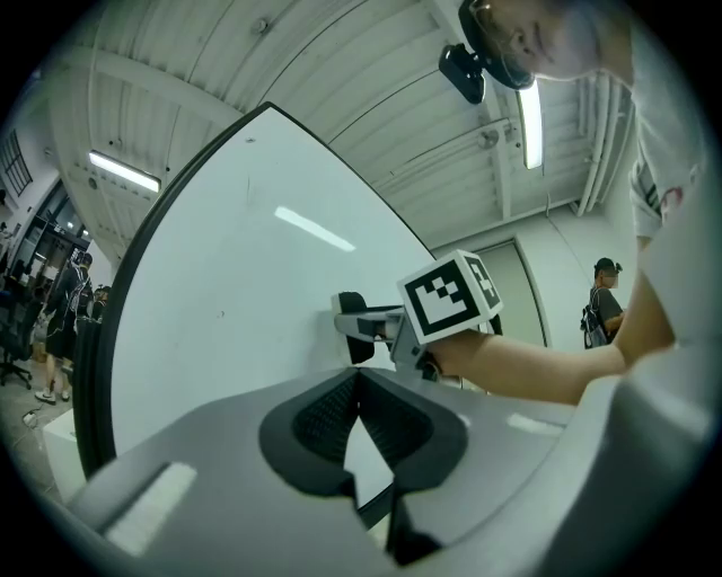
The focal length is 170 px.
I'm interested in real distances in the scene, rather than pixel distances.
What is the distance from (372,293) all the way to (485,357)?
0.26m

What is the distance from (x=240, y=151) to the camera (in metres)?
0.20

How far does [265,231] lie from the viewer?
0.21 m

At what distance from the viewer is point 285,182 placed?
0.859ft

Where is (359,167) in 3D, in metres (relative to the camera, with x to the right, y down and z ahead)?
(-0.018, -1.168, 1.446)

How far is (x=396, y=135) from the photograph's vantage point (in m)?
1.14

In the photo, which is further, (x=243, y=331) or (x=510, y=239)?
(x=510, y=239)

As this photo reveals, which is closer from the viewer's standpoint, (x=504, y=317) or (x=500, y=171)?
(x=500, y=171)

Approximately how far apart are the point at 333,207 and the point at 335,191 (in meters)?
0.06

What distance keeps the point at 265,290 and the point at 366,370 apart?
0.17m

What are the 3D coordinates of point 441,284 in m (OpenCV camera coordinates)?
(0.069, -0.003, 0.139)

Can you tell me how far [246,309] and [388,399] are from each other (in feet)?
0.59

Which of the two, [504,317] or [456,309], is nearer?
[456,309]

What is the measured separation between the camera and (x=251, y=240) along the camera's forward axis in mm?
196

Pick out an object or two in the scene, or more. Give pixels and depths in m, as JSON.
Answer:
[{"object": "whiteboard", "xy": [226, 305], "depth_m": 0.157}, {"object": "eraser", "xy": [353, 305], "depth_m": 0.261}]

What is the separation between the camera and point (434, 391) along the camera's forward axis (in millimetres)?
68

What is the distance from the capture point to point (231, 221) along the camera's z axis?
18.0 centimetres

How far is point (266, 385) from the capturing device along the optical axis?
0.544 feet
